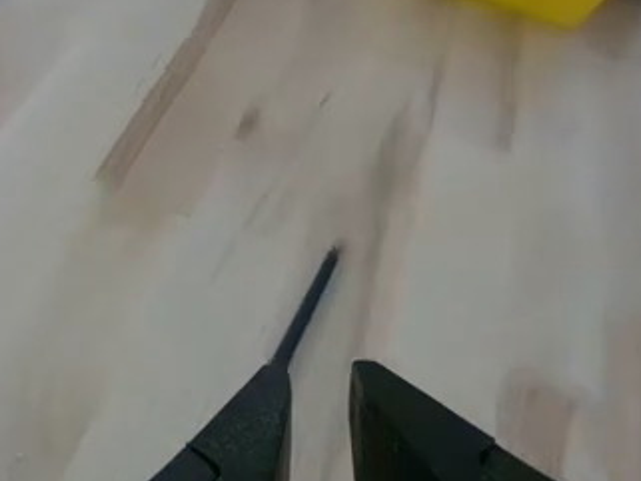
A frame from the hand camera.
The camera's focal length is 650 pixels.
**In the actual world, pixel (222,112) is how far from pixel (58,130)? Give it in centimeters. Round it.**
approx. 7 centimetres

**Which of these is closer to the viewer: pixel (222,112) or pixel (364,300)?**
pixel (364,300)

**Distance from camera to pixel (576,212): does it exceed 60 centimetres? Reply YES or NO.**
NO

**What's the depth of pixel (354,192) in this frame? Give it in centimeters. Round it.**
approx. 29 centimetres

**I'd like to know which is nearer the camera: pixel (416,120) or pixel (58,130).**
pixel (58,130)

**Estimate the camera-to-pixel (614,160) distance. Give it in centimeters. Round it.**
approx. 36 centimetres

